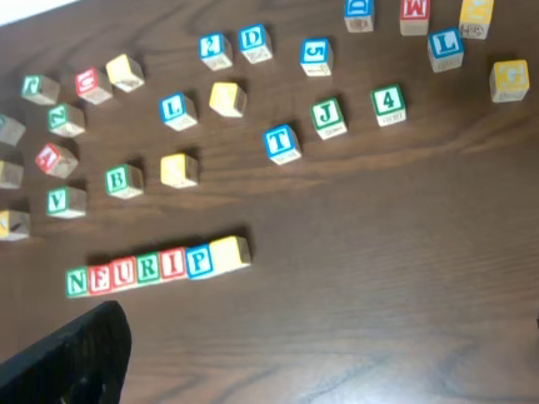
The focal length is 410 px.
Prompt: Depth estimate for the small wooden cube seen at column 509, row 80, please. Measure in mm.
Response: It's 393 mm away.

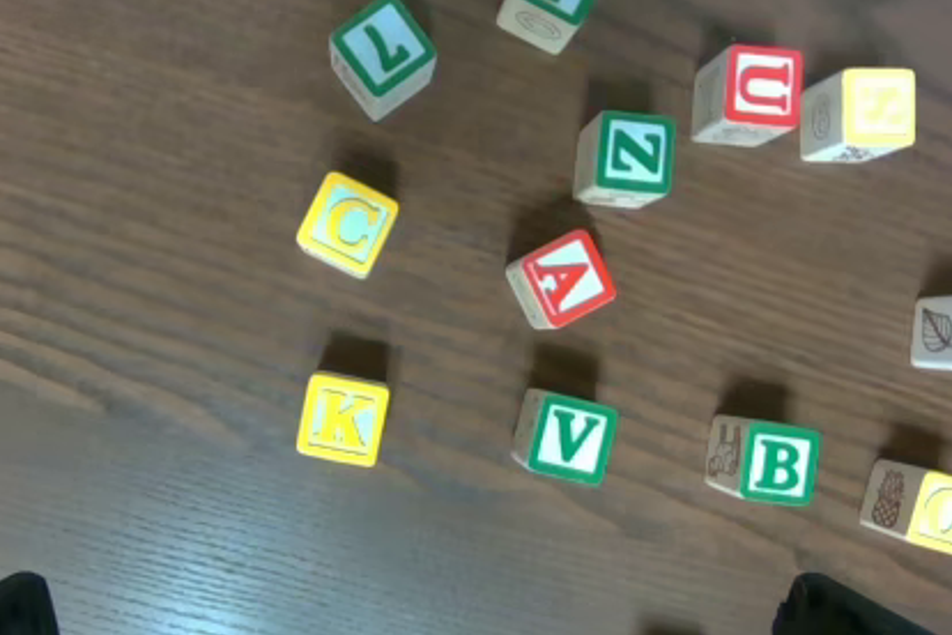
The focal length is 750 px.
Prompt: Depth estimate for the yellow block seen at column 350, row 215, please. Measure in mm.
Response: It's 276 mm away.

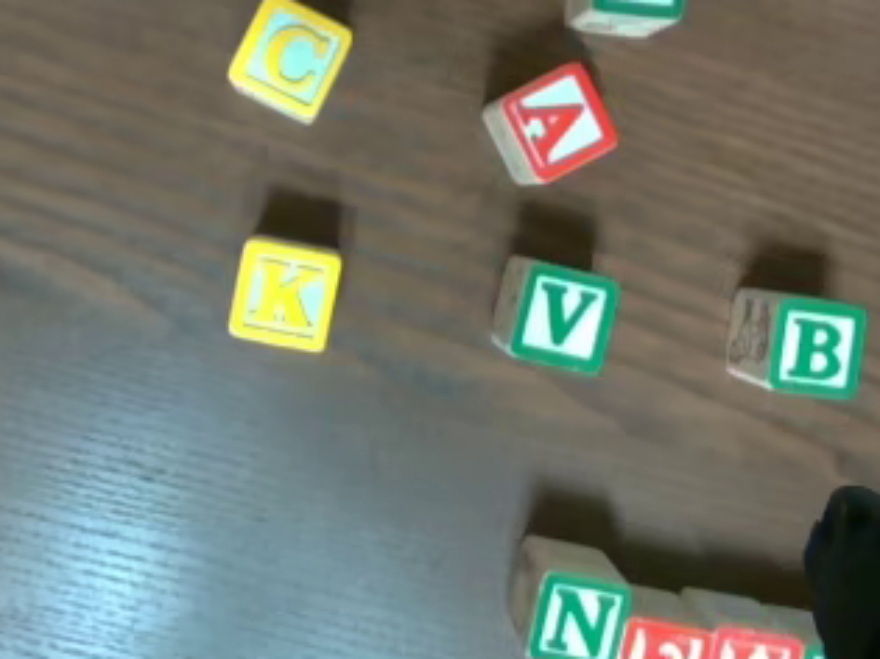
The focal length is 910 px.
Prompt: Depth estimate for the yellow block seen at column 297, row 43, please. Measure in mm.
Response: It's 276 mm away.

